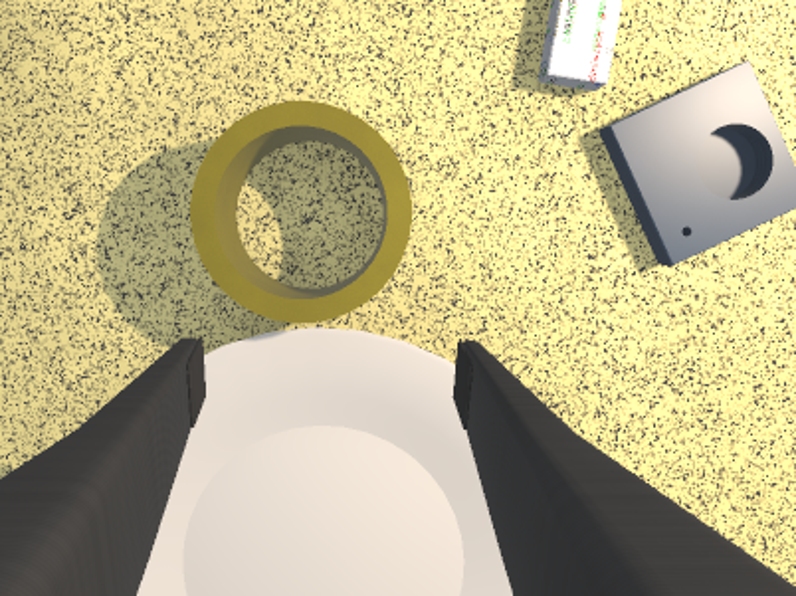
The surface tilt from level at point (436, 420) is 21°.
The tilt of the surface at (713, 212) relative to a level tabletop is 0°.
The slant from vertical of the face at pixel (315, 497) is 90°.
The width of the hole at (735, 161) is 4 centimetres.
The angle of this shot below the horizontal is 82°.
